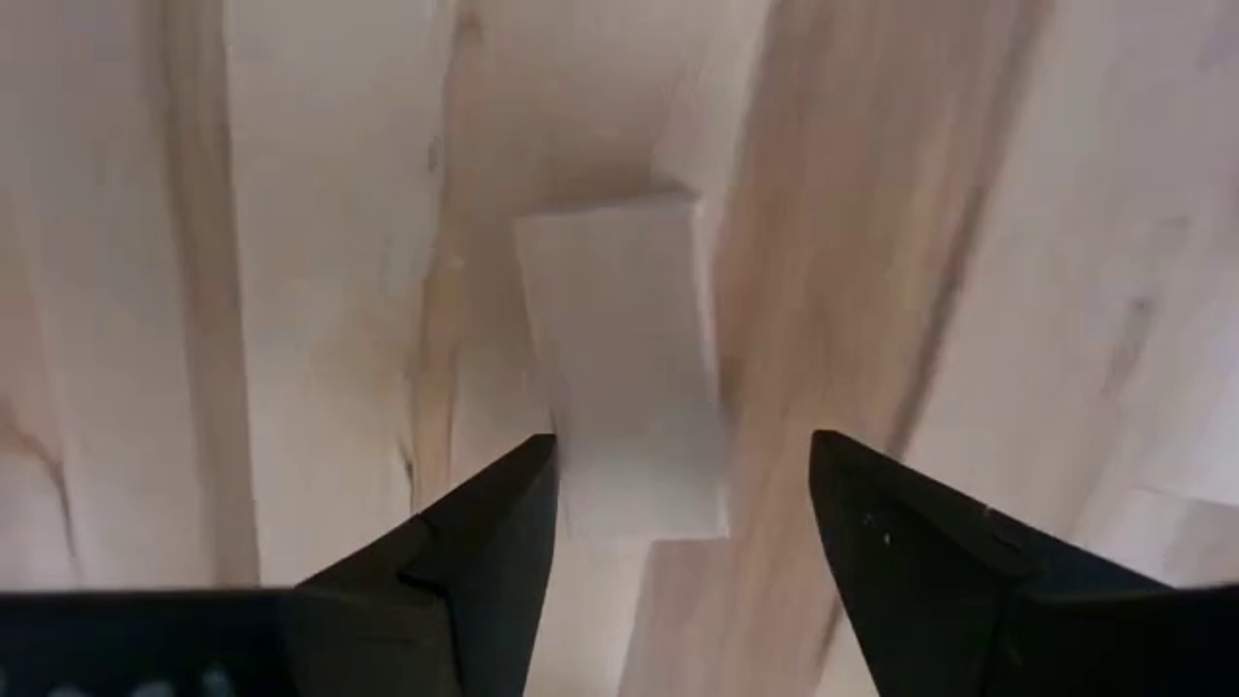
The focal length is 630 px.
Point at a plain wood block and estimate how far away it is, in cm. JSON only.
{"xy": [608, 262], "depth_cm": 10.4}
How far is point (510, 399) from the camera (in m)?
0.126
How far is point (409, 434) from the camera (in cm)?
13.1
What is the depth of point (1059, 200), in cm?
10.4
